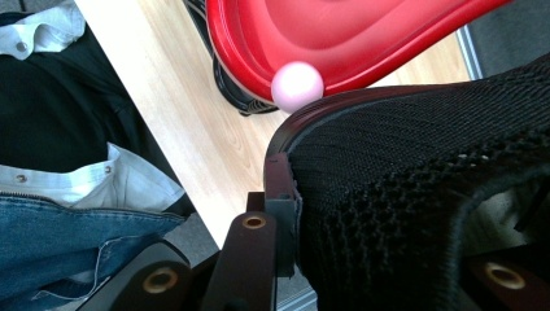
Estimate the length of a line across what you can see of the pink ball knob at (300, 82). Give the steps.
Real span ≈ 3.0 cm
Endpoints: (272, 97), (318, 73)
Span in pixels = √((318 − 272)² + (97 − 73)²) = 52 px
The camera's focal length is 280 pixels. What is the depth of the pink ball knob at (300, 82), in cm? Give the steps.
Depth = focal length × real span ÷ span in pixels = 280 × 3.0 ÷ 52 = 16.2 cm
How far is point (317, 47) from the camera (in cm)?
20.0
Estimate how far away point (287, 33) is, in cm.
20.3
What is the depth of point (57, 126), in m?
0.44
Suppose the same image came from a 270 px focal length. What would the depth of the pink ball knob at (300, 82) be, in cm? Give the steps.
Depth = focal length × real span ÷ span in pixels = 270 × 3.0 ÷ 52 = 15.6 cm
